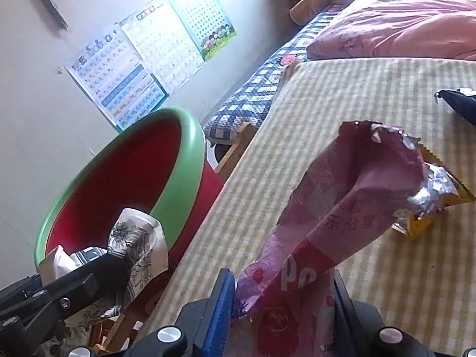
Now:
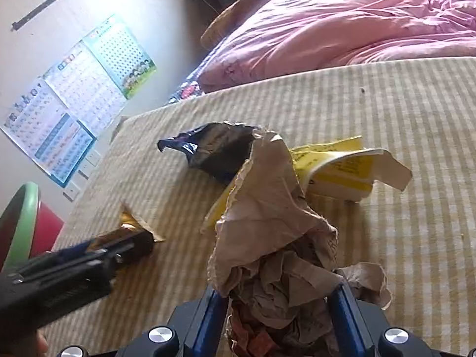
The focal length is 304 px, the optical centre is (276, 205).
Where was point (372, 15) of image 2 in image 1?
out of view
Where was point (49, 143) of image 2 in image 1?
[118, 92]
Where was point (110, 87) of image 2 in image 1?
[188, 45]
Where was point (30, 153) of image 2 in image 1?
[96, 100]
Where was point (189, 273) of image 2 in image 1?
out of view
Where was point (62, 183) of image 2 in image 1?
hidden
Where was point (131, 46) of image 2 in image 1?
[213, 7]
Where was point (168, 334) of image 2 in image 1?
on the gripper
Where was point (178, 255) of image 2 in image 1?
out of view
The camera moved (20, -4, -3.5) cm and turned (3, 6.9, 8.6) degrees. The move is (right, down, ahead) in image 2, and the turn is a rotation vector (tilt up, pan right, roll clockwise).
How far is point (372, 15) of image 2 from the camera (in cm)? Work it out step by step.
In image 1: out of view, so can't triangulate
Depth by eye ≈ 75.2 cm
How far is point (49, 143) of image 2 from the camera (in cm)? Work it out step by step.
In image 1: (118, 92)
Lens distortion: too large to triangulate
Depth by eye ≈ 132.9 cm
